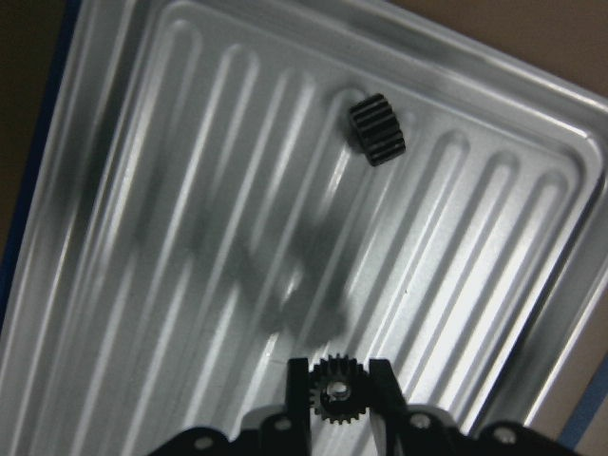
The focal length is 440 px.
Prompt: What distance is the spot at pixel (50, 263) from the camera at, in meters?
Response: Looks like 0.164 m.

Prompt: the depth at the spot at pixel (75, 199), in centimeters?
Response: Roughly 15.9 cm.

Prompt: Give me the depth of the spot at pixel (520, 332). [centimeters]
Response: I'd estimate 17.5 cm.

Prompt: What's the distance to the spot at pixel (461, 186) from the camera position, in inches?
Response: It's about 6.4 in away.

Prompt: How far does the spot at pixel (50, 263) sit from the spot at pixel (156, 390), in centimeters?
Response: The distance is about 6.5 cm.

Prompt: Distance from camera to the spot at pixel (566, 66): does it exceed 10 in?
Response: no

